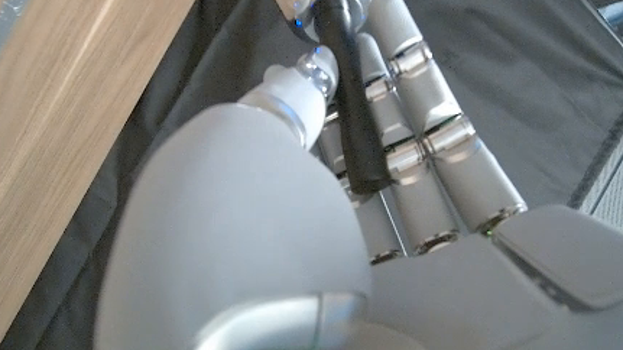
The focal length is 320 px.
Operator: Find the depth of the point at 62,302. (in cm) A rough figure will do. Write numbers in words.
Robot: Fifty-nine centimetres
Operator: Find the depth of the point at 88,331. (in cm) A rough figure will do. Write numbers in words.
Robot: Sixty centimetres
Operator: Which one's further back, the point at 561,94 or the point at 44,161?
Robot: The point at 561,94
